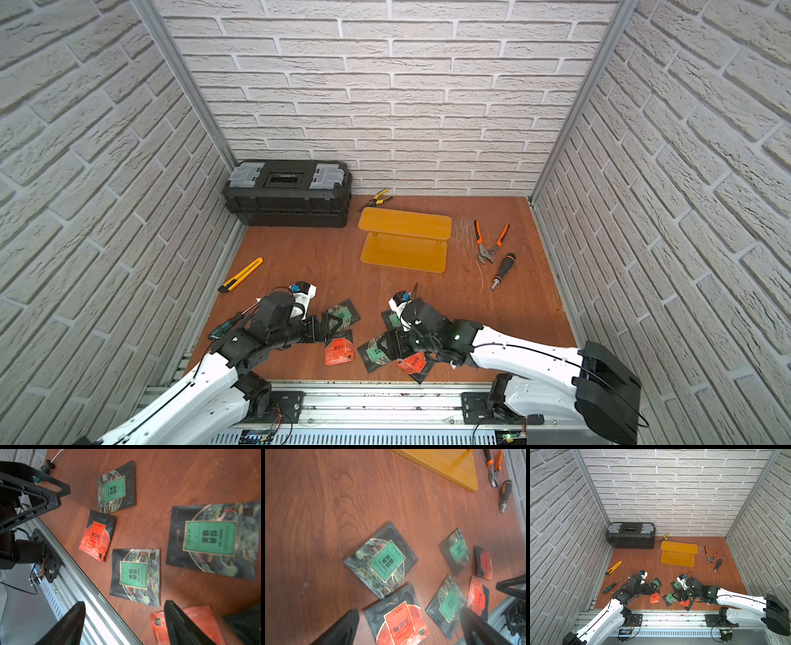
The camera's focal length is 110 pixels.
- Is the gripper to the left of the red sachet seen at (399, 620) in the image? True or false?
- False.
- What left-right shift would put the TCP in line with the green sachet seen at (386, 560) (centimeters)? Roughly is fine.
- 4 centimeters to the left.
